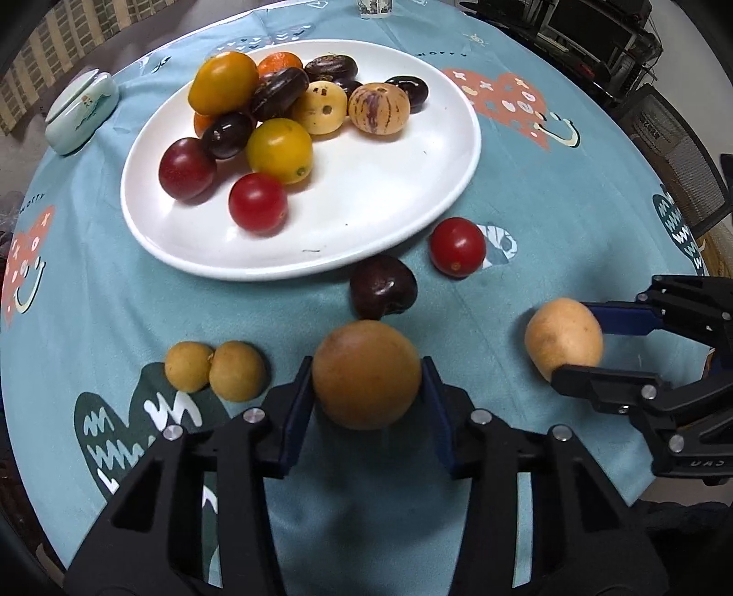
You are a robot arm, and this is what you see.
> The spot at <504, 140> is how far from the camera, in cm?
19.5 cm
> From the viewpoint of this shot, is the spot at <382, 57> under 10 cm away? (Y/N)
N
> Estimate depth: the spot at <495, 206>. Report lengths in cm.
16.9 cm
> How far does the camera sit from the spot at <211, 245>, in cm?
13.8 cm
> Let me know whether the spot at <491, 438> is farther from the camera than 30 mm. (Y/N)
Y
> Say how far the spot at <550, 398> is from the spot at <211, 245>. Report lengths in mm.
210 mm
